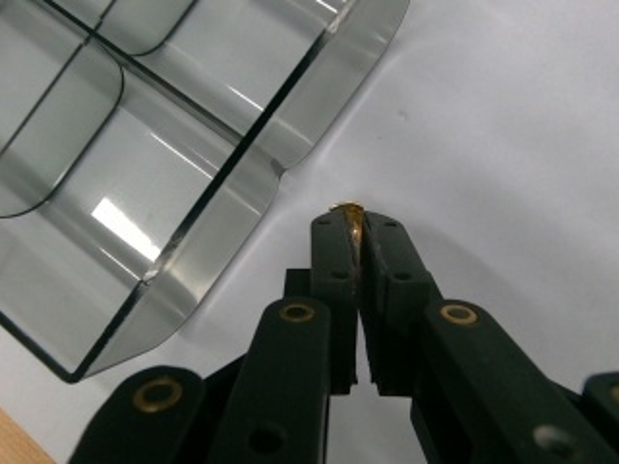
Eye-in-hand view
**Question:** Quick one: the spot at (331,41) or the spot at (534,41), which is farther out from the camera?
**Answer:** The spot at (534,41).

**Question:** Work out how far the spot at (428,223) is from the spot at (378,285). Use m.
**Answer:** About 0.05 metres.

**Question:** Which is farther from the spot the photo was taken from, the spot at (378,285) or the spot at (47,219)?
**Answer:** The spot at (47,219).

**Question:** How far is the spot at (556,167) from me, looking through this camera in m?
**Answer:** About 0.12 metres.

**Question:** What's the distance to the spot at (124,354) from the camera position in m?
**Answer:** About 0.10 metres.

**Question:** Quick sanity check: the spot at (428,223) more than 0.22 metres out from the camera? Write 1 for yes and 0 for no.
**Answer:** 0

